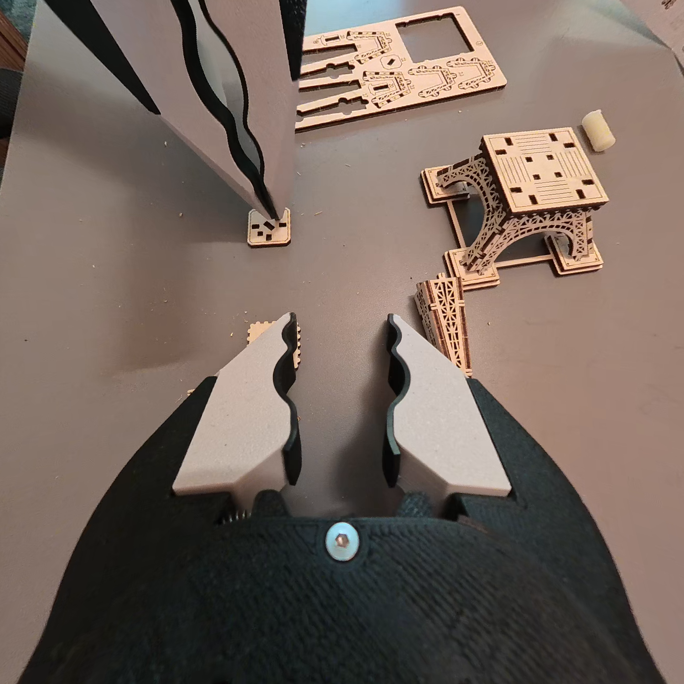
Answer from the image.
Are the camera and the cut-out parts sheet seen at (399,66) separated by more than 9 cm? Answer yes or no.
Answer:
Yes.
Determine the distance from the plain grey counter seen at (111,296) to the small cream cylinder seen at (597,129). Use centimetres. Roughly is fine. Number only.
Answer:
31
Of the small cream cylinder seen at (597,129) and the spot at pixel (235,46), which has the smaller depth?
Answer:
spot at pixel (235,46)
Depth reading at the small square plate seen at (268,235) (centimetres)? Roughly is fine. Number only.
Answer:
17
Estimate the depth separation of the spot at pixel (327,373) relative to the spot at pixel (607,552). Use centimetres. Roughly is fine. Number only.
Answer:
10
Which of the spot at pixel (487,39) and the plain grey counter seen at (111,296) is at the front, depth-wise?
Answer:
plain grey counter seen at (111,296)
